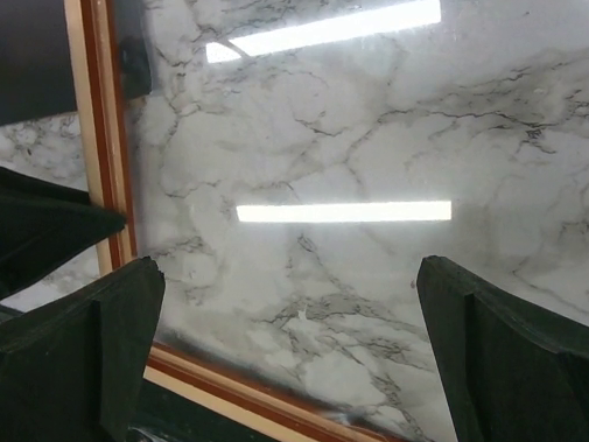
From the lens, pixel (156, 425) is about 17.0 inches away.
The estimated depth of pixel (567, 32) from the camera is 6.9 inches.
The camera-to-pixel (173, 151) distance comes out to 12.3 inches.
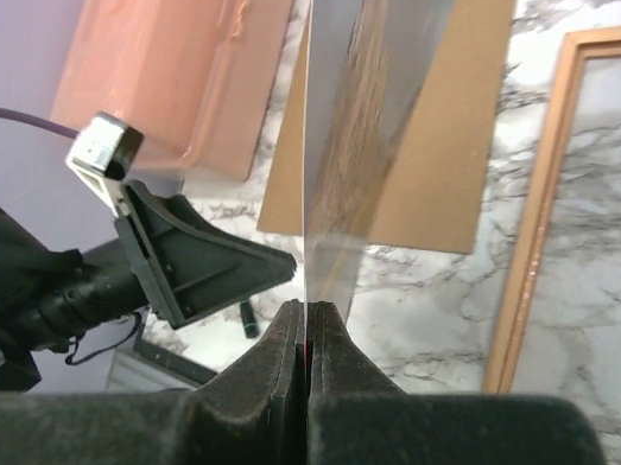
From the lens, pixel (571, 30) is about 18.1 inches away.
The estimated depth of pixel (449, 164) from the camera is 19.7 inches.
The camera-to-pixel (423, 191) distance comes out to 20.1 inches.
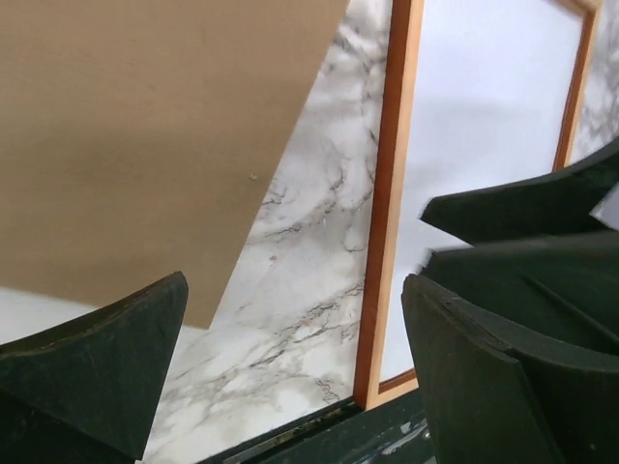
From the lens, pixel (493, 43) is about 14.8 inches away.
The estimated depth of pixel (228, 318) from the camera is 10.4 inches.
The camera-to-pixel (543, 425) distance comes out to 2.4 inches.
